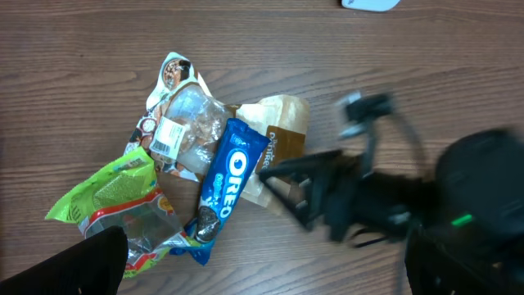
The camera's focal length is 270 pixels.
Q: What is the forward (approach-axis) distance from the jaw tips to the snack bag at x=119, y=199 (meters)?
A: Approx. 0.181 meters.
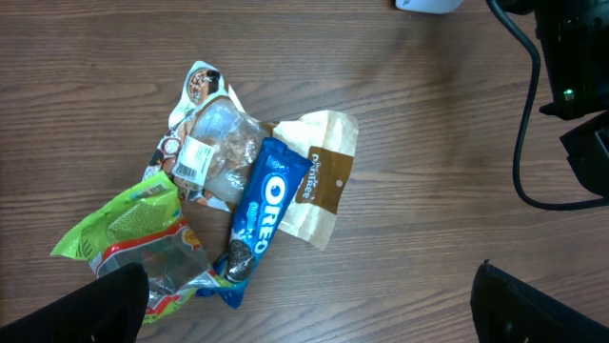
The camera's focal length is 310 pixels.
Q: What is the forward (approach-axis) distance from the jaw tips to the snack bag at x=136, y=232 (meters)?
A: Approx. 0.180 meters.
